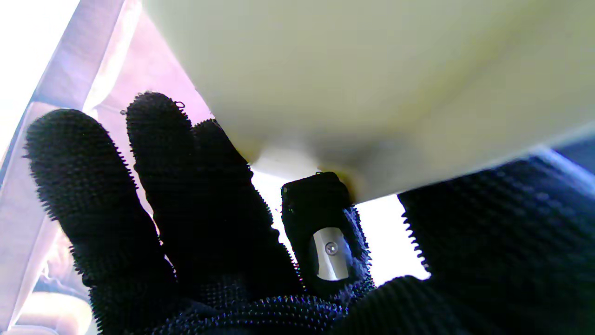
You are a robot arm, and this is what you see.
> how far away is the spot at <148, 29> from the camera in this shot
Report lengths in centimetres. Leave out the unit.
55.9
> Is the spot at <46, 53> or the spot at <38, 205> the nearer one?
spot at <46, 53>
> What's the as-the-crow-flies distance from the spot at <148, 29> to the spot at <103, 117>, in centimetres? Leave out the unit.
21.5
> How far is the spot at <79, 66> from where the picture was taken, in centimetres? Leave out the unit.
51.1
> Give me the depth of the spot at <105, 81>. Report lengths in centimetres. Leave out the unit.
53.5
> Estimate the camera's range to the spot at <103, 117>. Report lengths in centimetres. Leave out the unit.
54.0
